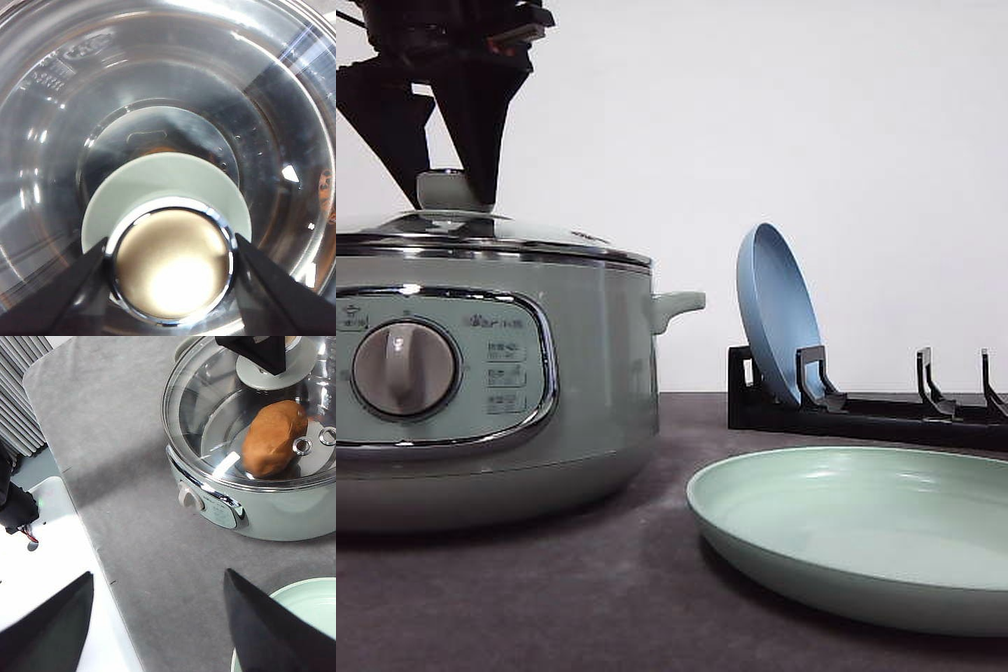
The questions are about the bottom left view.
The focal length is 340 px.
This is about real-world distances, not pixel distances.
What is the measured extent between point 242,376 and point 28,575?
0.392 metres

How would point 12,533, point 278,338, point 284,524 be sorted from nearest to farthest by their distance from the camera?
point 278,338 < point 284,524 < point 12,533

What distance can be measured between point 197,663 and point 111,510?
0.776 feet

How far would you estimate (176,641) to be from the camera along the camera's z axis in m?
0.394

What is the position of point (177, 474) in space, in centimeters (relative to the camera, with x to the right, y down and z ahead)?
(1.1, -3.3, 37.5)

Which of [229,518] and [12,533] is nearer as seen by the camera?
[229,518]

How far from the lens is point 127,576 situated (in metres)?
0.448

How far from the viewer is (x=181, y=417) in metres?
0.393

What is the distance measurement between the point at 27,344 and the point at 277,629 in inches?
61.08

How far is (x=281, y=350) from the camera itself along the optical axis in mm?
289

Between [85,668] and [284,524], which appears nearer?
[284,524]

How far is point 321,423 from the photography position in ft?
1.414

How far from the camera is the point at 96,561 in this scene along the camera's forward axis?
0.472 metres

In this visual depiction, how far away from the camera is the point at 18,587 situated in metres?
0.489

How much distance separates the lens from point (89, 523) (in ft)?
1.654

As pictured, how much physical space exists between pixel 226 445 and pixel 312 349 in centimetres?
16.9

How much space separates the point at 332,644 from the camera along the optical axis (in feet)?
0.258

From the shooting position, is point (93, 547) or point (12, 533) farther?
point (12, 533)

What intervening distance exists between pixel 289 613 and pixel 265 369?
0.264 metres

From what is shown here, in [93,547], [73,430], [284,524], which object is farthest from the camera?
[73,430]

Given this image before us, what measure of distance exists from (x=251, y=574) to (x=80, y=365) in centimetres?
53.8

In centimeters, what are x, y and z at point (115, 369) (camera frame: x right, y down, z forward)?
(-10.0, -25.7, 64.9)

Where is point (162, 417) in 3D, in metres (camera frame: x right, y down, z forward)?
(-0.006, -0.094, 0.372)
